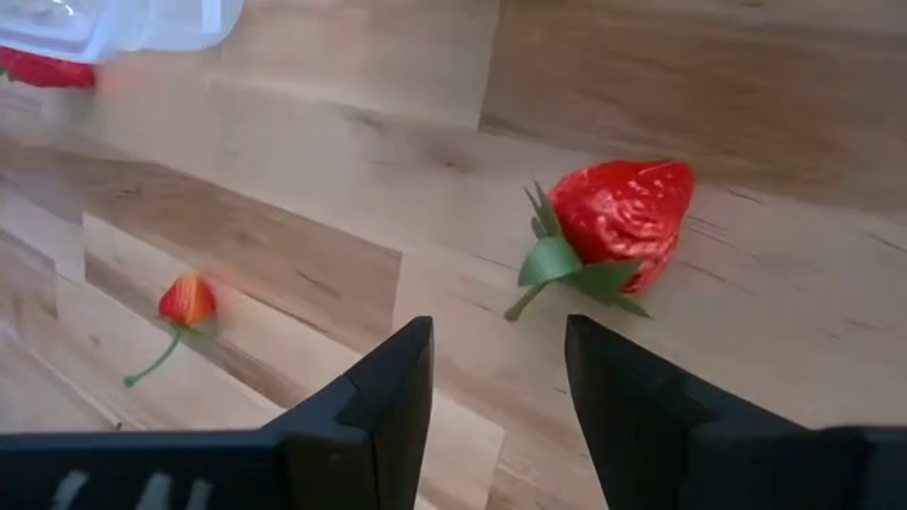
The breadth of the red strawberry near (621, 199) is about 1.2 inches.
